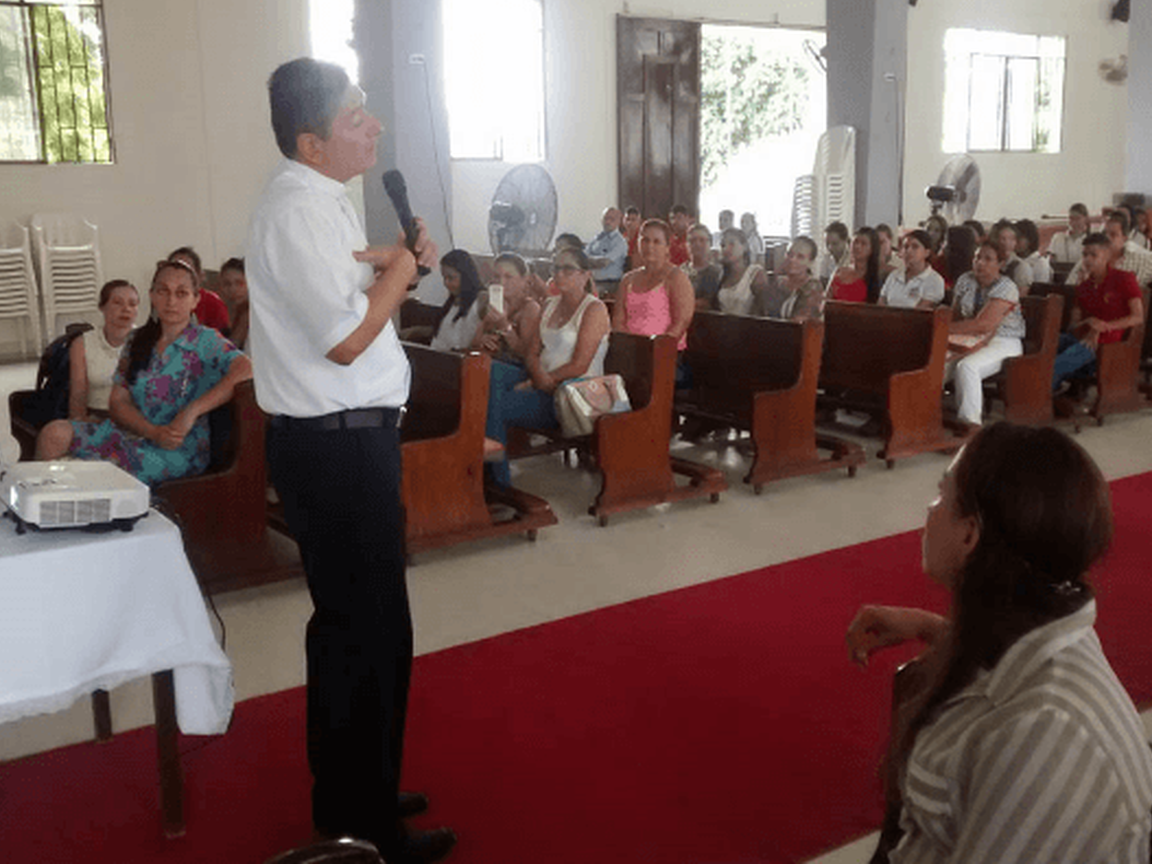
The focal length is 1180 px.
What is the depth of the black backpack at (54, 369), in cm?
451.6
